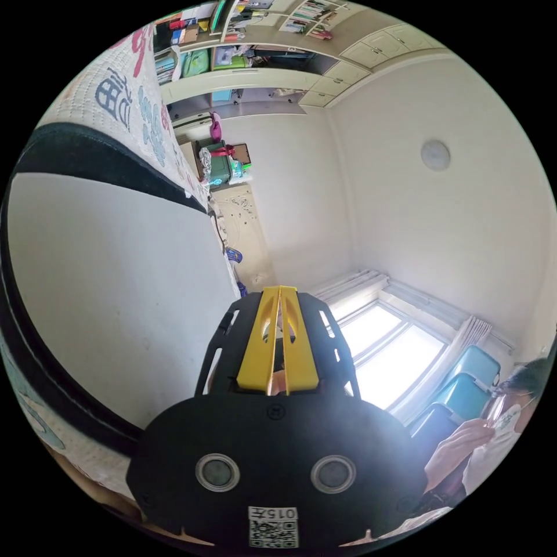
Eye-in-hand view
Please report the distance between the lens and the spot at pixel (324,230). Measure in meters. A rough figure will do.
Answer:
2.98 m.
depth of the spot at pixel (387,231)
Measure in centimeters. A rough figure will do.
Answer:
232 cm.
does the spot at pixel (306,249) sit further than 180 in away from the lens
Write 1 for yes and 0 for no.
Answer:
0
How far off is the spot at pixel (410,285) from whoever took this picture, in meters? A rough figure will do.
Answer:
2.26 m.
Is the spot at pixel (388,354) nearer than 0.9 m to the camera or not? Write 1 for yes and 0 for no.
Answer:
0
